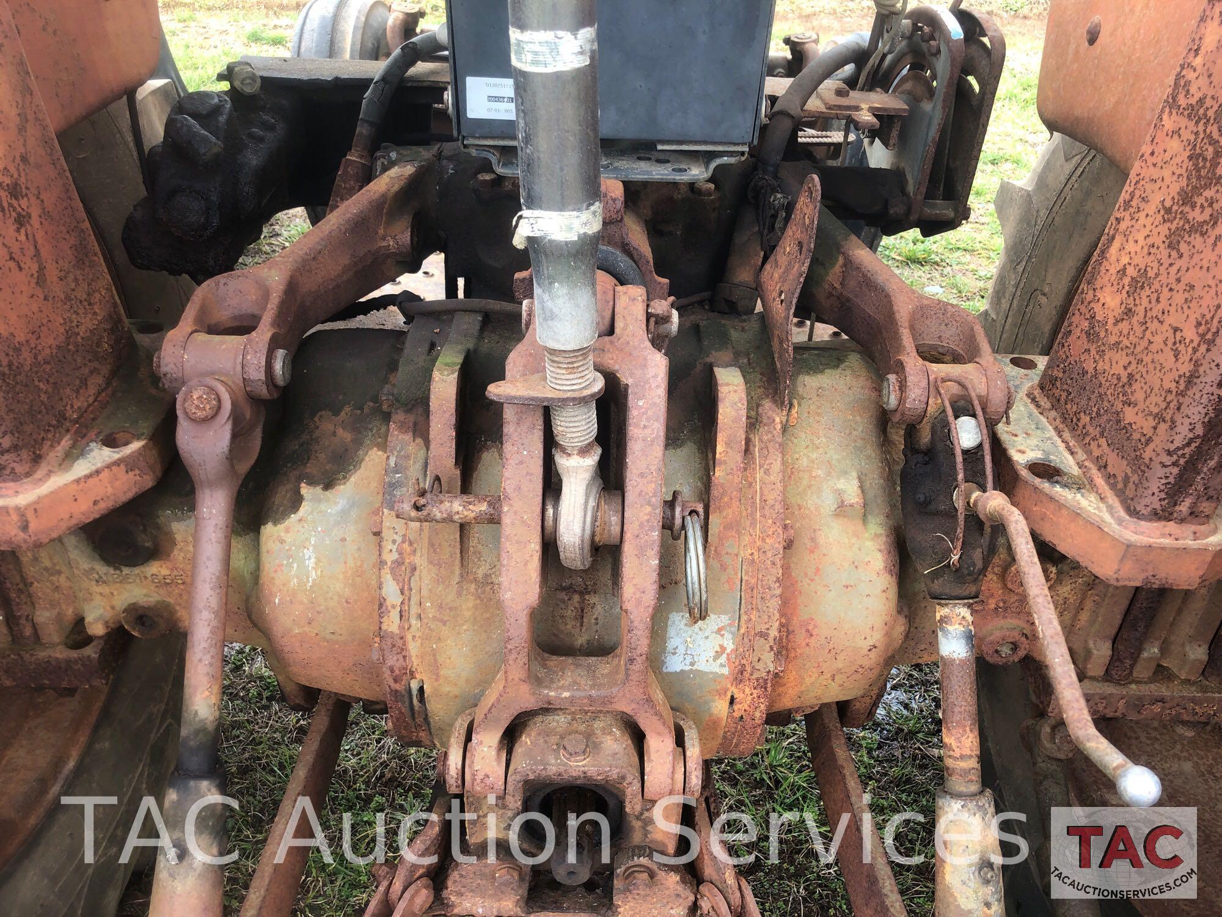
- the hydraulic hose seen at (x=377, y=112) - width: 0.03m
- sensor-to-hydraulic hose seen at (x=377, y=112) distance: 1.54m
